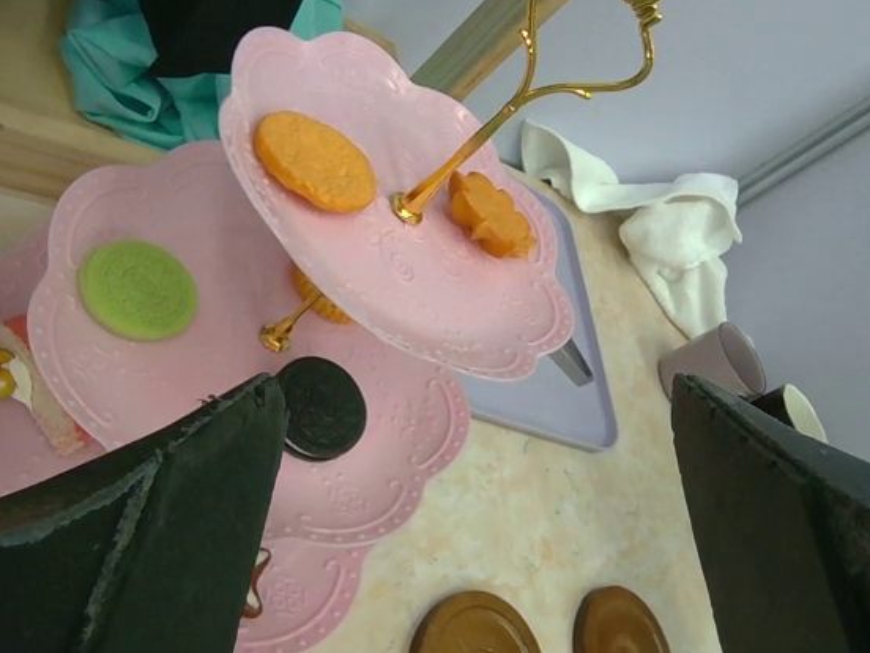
Would you say the stand or the black round at (320, 407) is farther from the camera? black round
Hey, how wide's the green round at (137, 289) (mm)? Digits only. 45
how far away is the green round at (137, 289) from the camera in this shot
In mm, please. Digits only. 270
